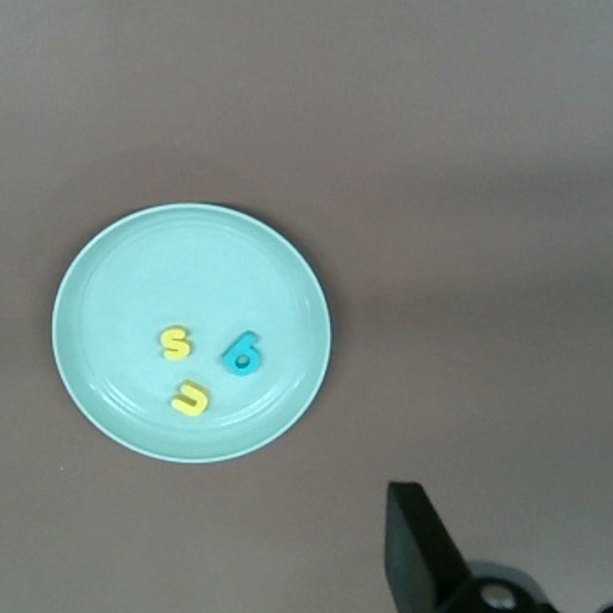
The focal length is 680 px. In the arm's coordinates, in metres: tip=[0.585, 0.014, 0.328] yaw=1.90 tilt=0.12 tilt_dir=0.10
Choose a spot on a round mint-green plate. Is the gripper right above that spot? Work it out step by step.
Round mint-green plate: at (205, 269)
Going straight down, the gripper lands at: (230, 229)
Offset right in the image ~ -0.019 m
Offset up in the image ~ -0.031 m
Image right, in the arm's axes = (cos(yaw), sin(yaw)) = (cos(1.90), sin(1.90)) = (-0.323, 0.946)
Image up, in the arm's axes = (-sin(yaw), cos(yaw)) = (-0.946, -0.323)
Move = offset right * image right + offset up * image up = -0.019 * (-0.323, 0.946) + (-0.031) * (-0.946, -0.323) = (0.035, -0.008) m
Target = tip + move = (0.585, 0.014) + (0.035, -0.008) = (0.620, 0.006) m
Distance to move = sqrt(0.035**2 + (-0.008)**2) = 0.036 m
Lined up (within 0.02 m)? 0.036 >= 0.02, so no
